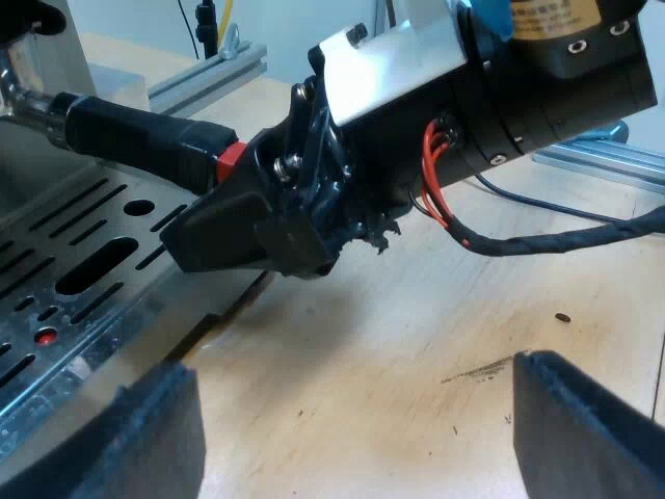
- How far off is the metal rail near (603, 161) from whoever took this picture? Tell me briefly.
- Roughly 56.3 centimeters.
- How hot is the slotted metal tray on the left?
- I can't tell its temperature from a photo.
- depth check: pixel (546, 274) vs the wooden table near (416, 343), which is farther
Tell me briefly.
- Farther: pixel (546, 274)
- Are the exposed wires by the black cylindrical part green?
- No, they're red.
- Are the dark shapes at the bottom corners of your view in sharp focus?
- No, the dark shapes at the bottom corners are blurry.
